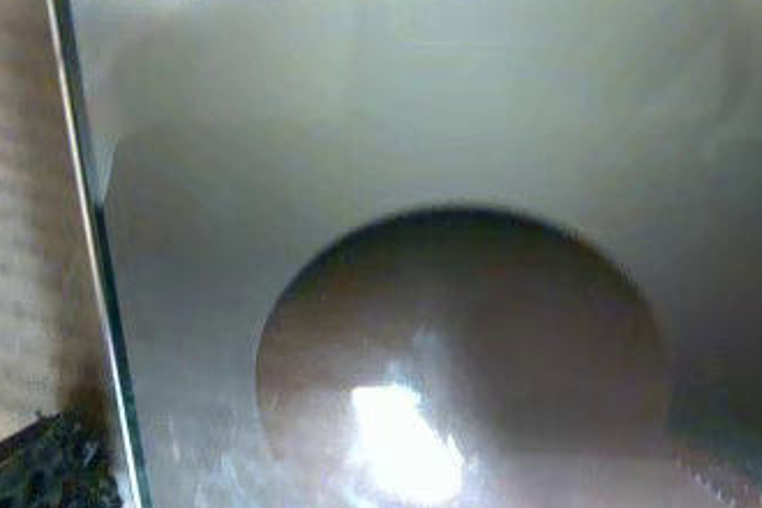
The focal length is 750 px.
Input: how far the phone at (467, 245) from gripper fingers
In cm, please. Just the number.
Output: 3.1
